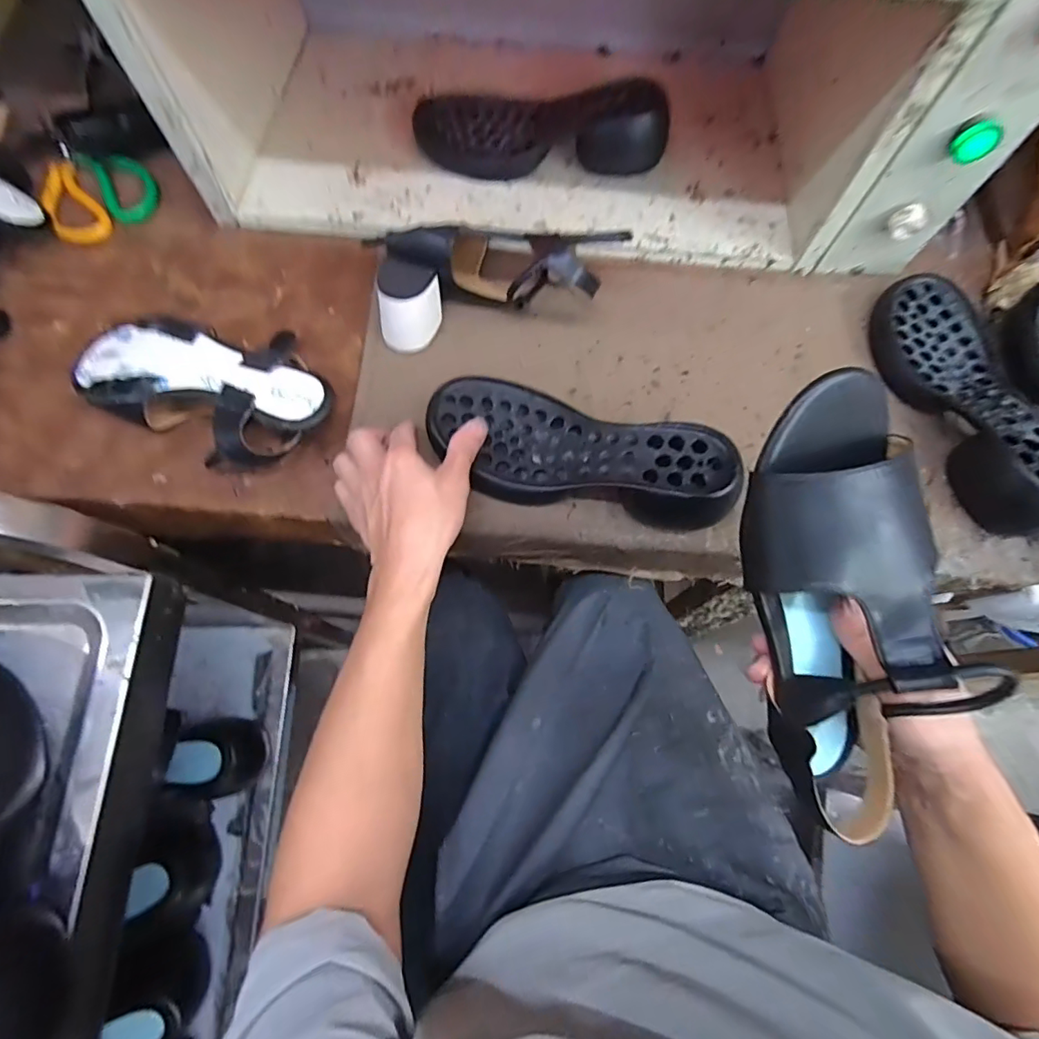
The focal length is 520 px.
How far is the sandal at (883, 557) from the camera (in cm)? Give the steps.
Edge pixels: (838, 370), (868, 842)
Physical span ≈ 23.9 cm
Span in pixels = √((868 - 838)² + (842 - 370)²) = 473 px
Distance = focal length × physical span / span in pixels = 520 × 23.9 / 473 = 26.3 cm
